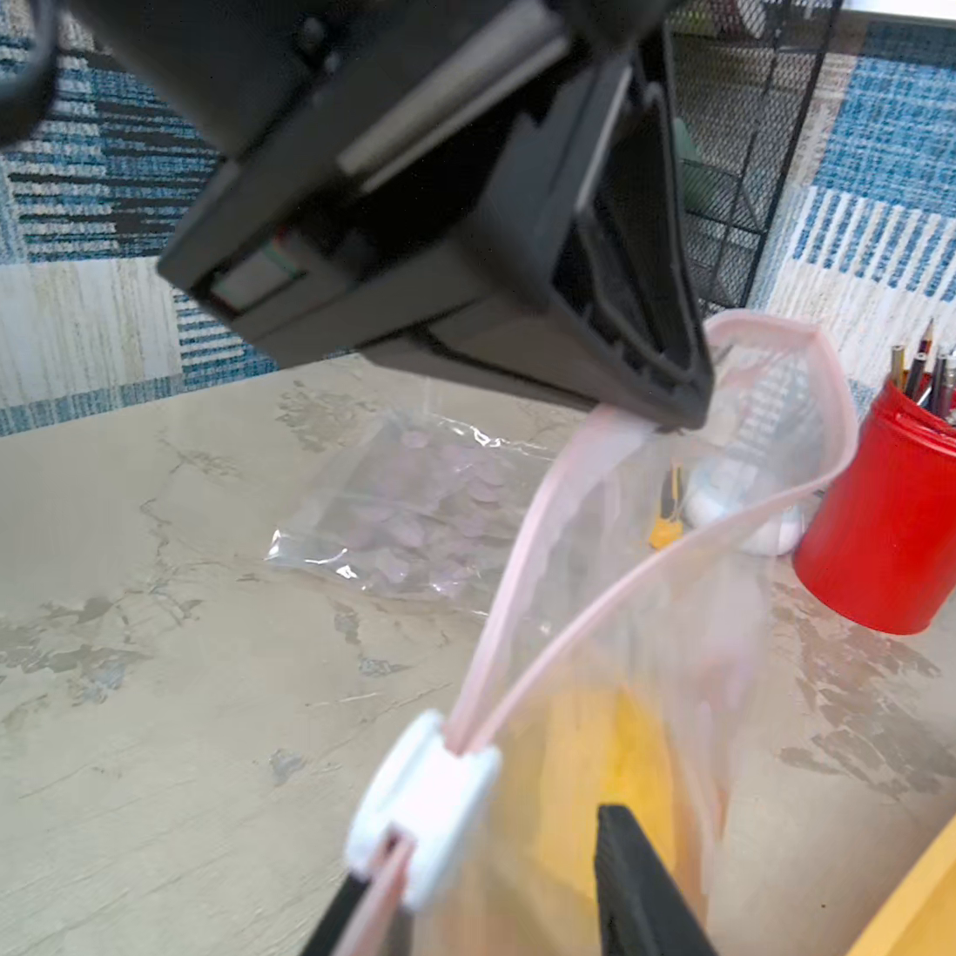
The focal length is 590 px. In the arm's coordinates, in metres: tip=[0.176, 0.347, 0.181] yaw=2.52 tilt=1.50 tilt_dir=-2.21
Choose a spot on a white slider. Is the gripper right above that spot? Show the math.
White slider: pixel (427, 804)
Where the gripper would land: below the image
Offset right in the image ≈ -0.014 m
Offset up in the image ≈ -0.003 m
Image right, in the arm's axes = (cos(yaw), sin(yaw)) = (cos(2.52), sin(2.52)) = (-0.813, 0.582)
Image up, in the arm's axes = (-sin(yaw), cos(yaw)) = (-0.582, -0.813)
Move = offset right × image right + offset up × image up = -0.014 × (-0.813, 0.582) + (-0.003) × (-0.582, -0.813) = (0.013, -0.006) m
New position = tip + move = (0.176, 0.347) + (0.013, -0.006) = (0.189, 0.341) m
Distance to move = √(0.013² + (-0.006)²) = 0.014 m
Lined up (within 0.02 m)? 0.014 < 0.02, so yes
